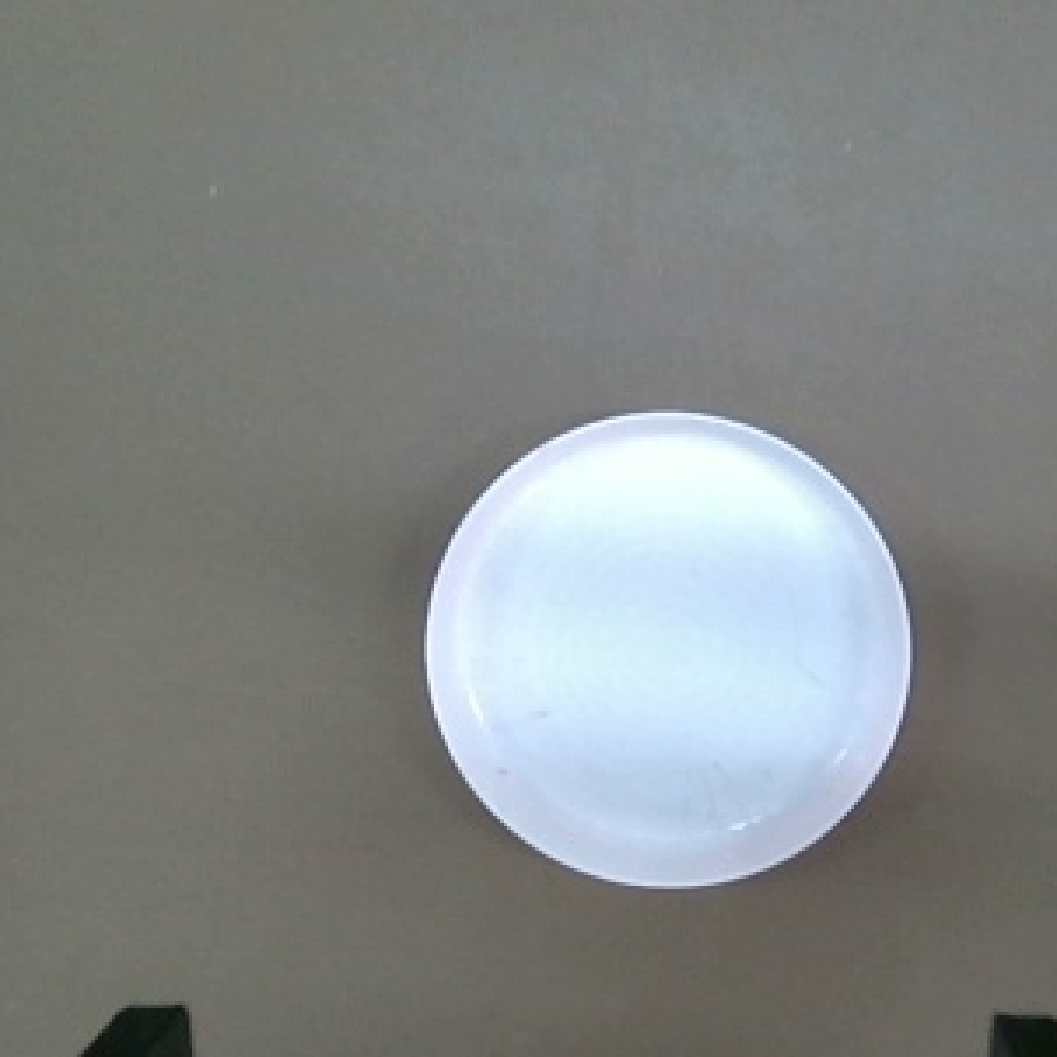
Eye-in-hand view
the pink plate width estimate (centimetres) ... 19
the pink plate distance to camera (centimetres) ... 53
